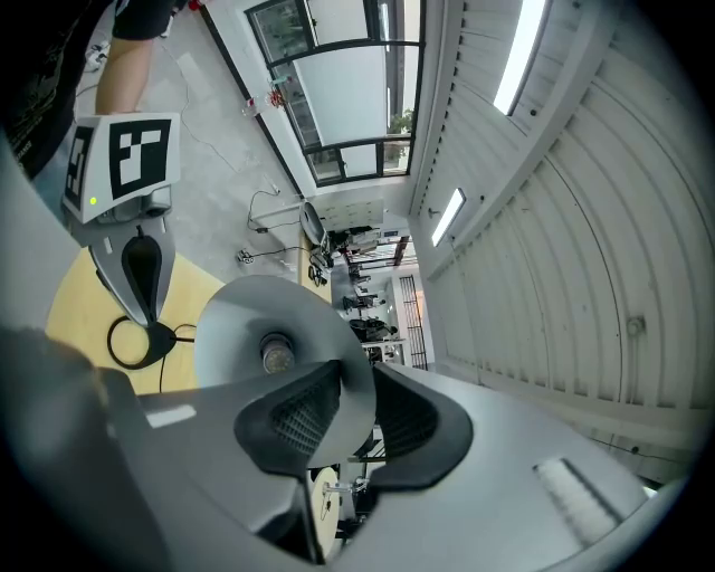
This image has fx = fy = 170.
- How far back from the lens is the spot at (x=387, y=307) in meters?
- 5.88m
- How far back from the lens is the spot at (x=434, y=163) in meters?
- 3.43m
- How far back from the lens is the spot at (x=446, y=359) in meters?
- 4.07m
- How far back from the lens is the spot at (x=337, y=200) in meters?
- 4.33m
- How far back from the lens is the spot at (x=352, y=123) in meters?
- 2.86m
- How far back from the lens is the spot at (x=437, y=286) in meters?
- 4.68m
